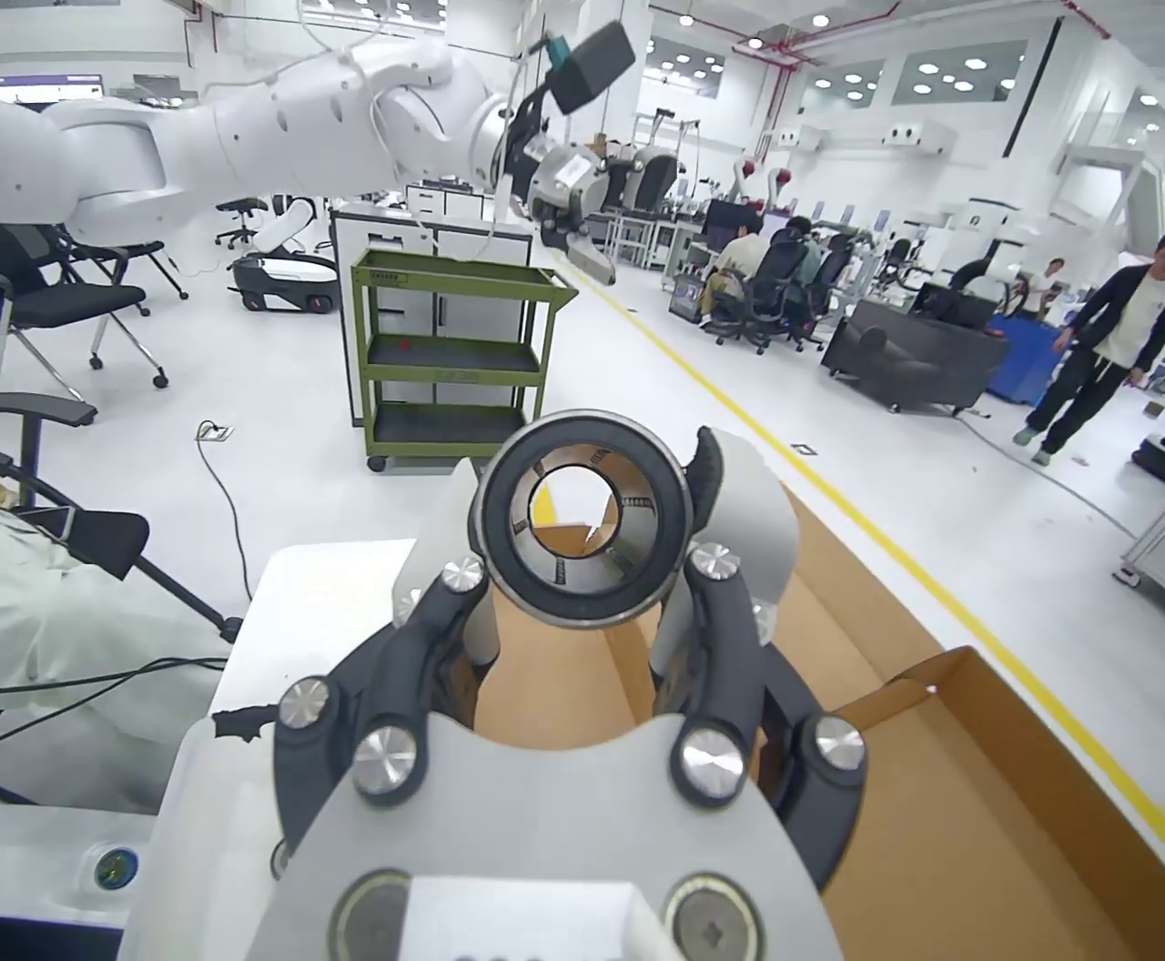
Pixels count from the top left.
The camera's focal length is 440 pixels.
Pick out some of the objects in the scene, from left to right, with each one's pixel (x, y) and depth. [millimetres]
1. gray cabinet: [358, 228]; 1392 mm
2. green tool cart: [394, 429]; 1629 mm
3. computer monitor: [723, 221]; 3553 mm
4. black office chair: [734, 318]; 3366 mm
5. black office chair: [803, 308]; 3325 mm
6. black sofa: [903, 359]; 2558 mm

